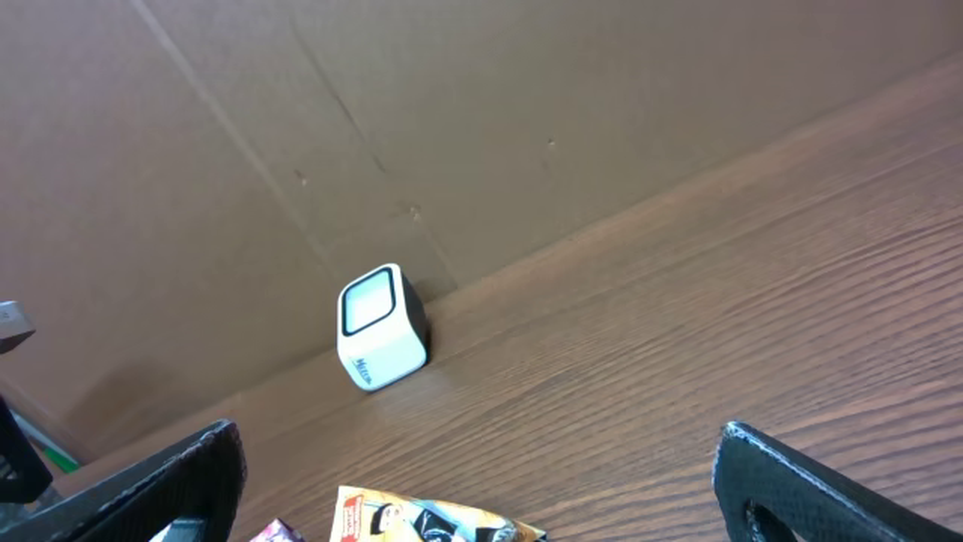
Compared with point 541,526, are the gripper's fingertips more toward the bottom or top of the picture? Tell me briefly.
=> The gripper's fingertips are nearer the top of the picture than point 541,526.
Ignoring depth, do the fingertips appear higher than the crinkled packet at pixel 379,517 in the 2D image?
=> Yes.
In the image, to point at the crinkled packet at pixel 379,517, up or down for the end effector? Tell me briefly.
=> Down, toward the crinkled packet at pixel 379,517.
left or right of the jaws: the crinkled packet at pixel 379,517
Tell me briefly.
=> I'm going with left.
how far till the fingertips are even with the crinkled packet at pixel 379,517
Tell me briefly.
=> 4.9 inches more.
